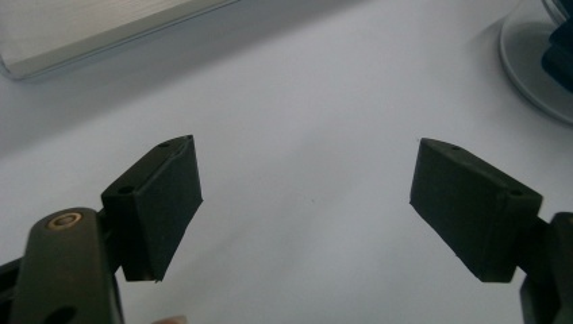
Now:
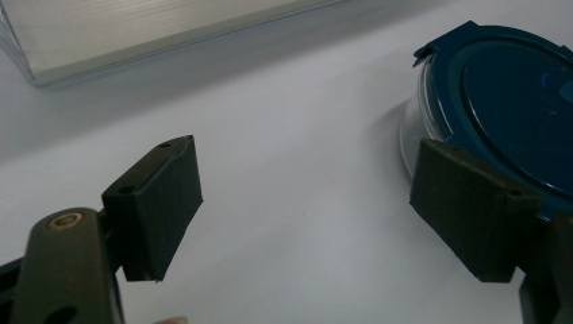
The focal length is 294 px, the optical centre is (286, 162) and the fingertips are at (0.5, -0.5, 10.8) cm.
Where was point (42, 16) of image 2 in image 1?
[12, 2]
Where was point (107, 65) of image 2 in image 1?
[89, 51]
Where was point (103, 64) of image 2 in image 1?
[84, 50]
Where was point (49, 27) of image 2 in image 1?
[20, 14]
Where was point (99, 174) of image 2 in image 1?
[93, 170]
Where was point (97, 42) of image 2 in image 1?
[75, 26]
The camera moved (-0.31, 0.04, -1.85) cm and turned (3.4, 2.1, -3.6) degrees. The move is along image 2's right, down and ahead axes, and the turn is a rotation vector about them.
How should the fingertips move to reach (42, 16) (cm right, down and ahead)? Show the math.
In image 1: (12, 2)
Lens distortion: small
Without the rotation = (12, 2) rotated by (-3.4, -2.1, 3.6) degrees = (11, 2)
Shift in x = 11 - 42 = -31 px
Pixels from centre = 11 - 286 = -275 px
Depth = (focal length * move right - pixels from centre * move ahead) / shift = (294 * (-0.31) - (-275) * (-1.85)) / (-31) = (-91.14 - 508.75) / (-31) = -599.89 / (-31) = 19.4 cm
Right of the camera = (x - centre x) * depth / focal length = (42 - 286) * 19.4 / 294 = -16.1 cm
Down from the camera = (y - centre y) * depth / focal length = (16 - 162) * 19.4 / 294 = -9.6 cm
Offset = (right, down, depth) - fingertips = (-16.1, -9.6, 19.4) - (0.5, -0.5, 10.8) = (-16.6, -9.1, 8.6) cm
Between the fingers? no
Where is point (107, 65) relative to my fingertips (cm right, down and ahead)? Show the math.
In image 1: (89, 51)
Lens distortion: small
Without the rotation = (89, 51) rotated by (-3.4, -2.1, 3.6) degrees = (84, 56)
Shift in x = 84 - 107 = -23 px
Pixels from centre = 84 - 286 = -202 px
Depth = (focal length * move right - pixels from centre * move ahead) / shift = (294 * (-0.31) - (-202) * (-1.85)) / (-23) = (-91.14 - 373.7) / (-23) = -464.84 / (-23) = 20.2 cm
Right of the camera = (x - centre x) * depth / focal length = (107 - 286) * 20.2 / 294 = -12.3 cm
Down from the camera = (y - centre y) * depth / focal length = (65 - 162) * 20.2 / 294 = -6.7 cm
Offset = (right, down, depth) - fingertips = (-12.3, -6.7, 20.2) - (0.5, -0.5, 10.8) = (-12.8, -6.2, 9.4) cm
Between the fingers? no
